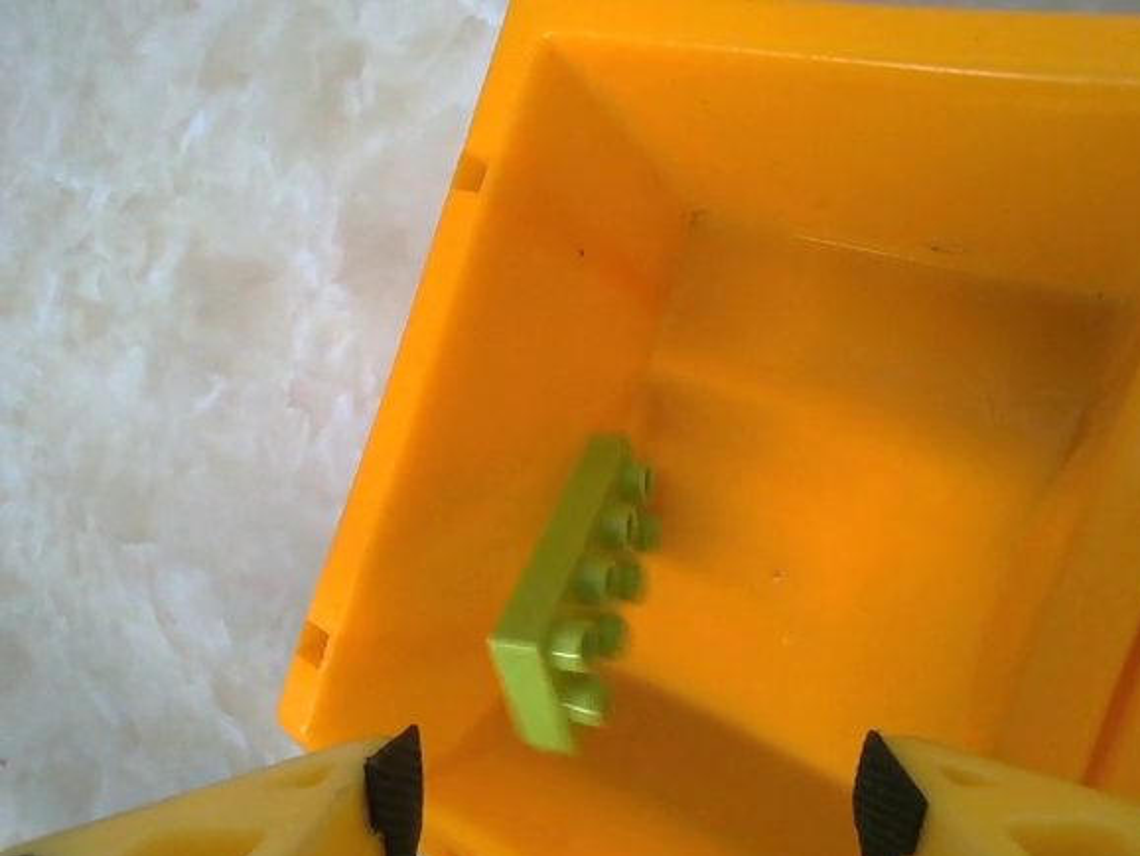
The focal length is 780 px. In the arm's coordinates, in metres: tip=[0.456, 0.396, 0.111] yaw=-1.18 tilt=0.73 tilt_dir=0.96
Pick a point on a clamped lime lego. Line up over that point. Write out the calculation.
Clamped lime lego: at (563, 622)
Spot straight below the gripper: (812, 688)
Offset right in the picture: about -0.034 m
Offset up in the picture: about 0.017 m
Picture right, in the arm's axes = (cos(yaw), sin(yaw)) = (cos(-1.18), sin(-1.18)) = (0.381, -0.925)
Picture up, in the arm's axes = (-sin(yaw), cos(yaw)) = (0.925, 0.381)
Move = offset right * picture right + offset up * picture up = -0.034 * (0.381, -0.925) + 0.017 * (0.925, 0.381) = (0.003, 0.038) m
Target = tip + move = (0.456, 0.396) + (0.003, 0.038) = (0.459, 0.434) m
Distance to move = sqrt(0.003^2 + 0.038^2) = 0.038 m
Lined up to begin with (within 0.02 m)? 0.038 >= 0.02, so no
